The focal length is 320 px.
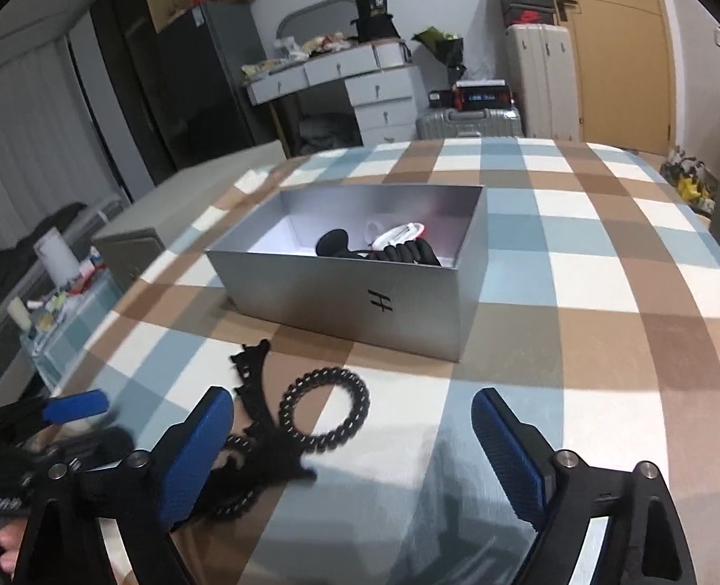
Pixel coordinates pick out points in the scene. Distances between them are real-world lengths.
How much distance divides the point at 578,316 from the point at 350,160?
454 millimetres

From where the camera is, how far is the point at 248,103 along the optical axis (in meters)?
1.678

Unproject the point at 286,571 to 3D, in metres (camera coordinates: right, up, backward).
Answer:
(-0.032, -0.124, -0.101)

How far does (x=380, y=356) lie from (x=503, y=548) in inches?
5.02

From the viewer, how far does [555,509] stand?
0.048m

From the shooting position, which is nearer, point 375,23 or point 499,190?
point 499,190

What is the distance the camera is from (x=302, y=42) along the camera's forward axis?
5.242 feet

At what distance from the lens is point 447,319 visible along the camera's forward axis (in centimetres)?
15.4

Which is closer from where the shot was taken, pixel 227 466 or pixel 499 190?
pixel 227 466

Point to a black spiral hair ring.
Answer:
(289, 397)

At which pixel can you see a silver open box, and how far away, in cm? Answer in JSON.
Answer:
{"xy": [345, 297], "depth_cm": 17.8}

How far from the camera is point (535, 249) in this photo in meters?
0.231

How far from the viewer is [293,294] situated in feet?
0.655

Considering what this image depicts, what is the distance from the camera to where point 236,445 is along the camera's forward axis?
0.155 m

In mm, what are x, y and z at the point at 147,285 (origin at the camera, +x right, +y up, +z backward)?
(-279, 11, -359)

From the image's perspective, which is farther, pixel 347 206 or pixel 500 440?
pixel 347 206

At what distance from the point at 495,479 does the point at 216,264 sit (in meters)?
0.223

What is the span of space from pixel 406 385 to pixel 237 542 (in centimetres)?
12.4

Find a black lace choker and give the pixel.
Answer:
(251,371)

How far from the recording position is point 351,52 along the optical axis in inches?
50.56
